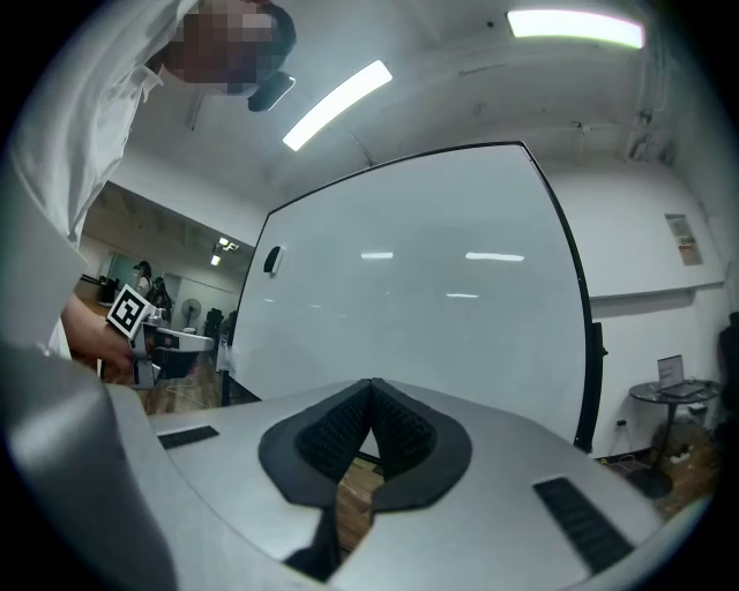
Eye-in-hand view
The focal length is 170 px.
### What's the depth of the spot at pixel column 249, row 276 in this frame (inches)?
30.9 in.

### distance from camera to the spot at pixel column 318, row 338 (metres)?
0.480 m.

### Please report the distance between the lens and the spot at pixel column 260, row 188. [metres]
2.385 m.

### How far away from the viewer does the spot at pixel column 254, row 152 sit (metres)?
1.908 m.

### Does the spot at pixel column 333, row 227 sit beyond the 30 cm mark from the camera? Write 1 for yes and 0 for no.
1

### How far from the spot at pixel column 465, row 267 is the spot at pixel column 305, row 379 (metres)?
0.520 m.

